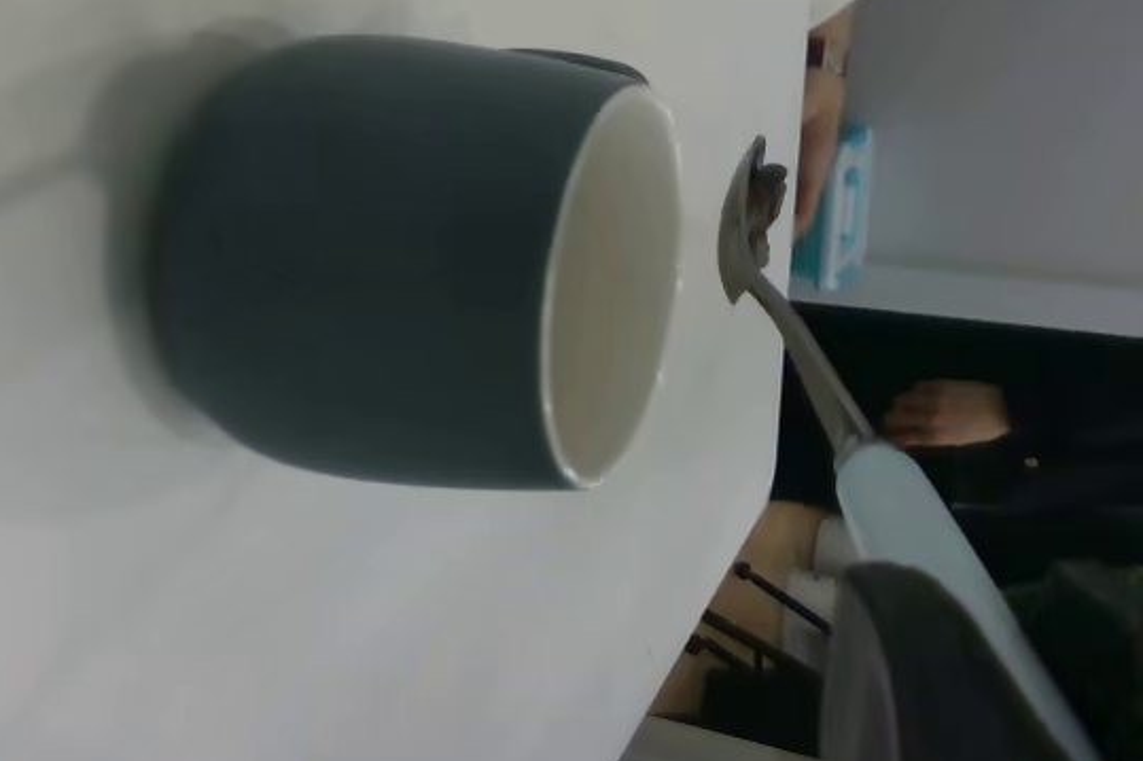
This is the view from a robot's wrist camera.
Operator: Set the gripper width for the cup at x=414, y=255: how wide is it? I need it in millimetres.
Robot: 114 mm wide.
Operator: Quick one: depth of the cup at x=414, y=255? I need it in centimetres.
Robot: Estimated at 23 cm.
